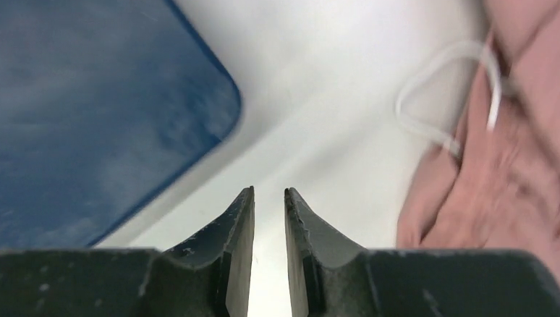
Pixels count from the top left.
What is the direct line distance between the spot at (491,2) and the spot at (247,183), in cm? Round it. 23cm
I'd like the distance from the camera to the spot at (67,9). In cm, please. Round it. 20cm
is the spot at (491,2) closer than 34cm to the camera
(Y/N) Y
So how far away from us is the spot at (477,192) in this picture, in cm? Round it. 26cm
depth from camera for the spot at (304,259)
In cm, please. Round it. 7cm
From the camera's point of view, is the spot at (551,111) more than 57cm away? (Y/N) N
